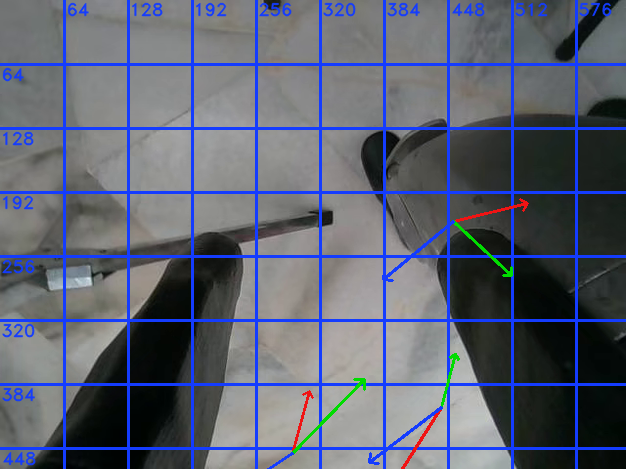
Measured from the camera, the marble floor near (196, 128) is 23.8 inches away.
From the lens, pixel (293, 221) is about 21.7 inches away.
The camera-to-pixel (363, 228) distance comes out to 24.2 inches.
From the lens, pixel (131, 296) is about 26.7 inches away.
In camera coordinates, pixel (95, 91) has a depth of 23.8 inches.
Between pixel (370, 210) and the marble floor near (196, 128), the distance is 11.8 inches.
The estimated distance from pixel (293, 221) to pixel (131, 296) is 13.5 inches.
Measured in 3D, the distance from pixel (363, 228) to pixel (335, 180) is 3.5 inches.
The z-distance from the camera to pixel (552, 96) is 21.7 inches.
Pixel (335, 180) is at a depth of 23.8 inches.
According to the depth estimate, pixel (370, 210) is 24.0 inches from the camera.
